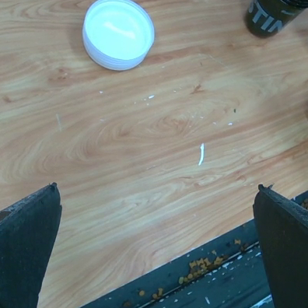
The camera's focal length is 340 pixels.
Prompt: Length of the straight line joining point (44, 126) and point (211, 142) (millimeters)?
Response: 227 mm

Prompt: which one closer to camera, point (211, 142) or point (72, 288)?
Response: point (72, 288)

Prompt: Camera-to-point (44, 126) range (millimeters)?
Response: 415 mm

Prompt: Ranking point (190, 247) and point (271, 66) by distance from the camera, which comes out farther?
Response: point (271, 66)

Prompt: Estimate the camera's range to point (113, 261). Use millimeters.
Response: 394 mm

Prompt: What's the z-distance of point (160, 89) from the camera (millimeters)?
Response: 482 mm

